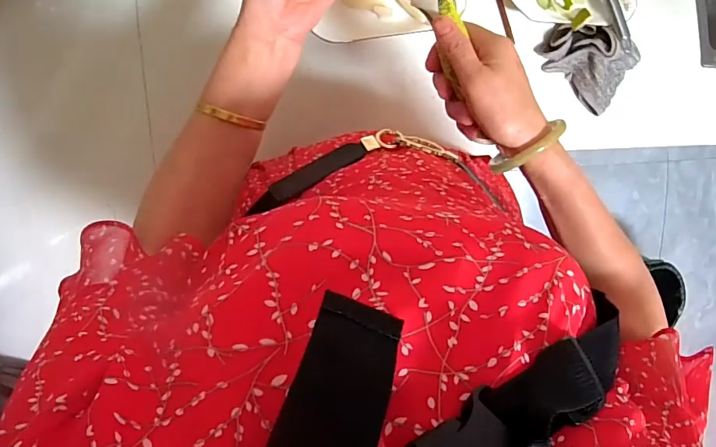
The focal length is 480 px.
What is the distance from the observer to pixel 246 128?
0.346 meters

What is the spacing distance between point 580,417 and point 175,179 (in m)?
0.294

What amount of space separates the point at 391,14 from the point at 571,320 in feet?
1.362

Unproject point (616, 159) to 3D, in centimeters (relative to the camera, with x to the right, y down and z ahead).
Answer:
(85.2, -19.3, 139.7)

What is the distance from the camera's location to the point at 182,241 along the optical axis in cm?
30.2

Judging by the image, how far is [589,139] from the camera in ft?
4.619

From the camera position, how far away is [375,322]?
6.83 inches

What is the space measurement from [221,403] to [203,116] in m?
0.234

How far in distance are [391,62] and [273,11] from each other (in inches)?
9.20

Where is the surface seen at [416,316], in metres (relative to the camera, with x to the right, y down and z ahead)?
(0.024, 0.036, 0.186)

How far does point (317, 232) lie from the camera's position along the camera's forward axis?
215mm

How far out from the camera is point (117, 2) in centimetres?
50.1

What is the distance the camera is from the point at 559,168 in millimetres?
309

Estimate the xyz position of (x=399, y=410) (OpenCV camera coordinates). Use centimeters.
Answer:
(1.7, 6.7, 16.4)

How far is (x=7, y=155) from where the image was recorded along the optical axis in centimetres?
55.0

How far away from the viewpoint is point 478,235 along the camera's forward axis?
0.750ft

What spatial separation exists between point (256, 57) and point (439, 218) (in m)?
0.188
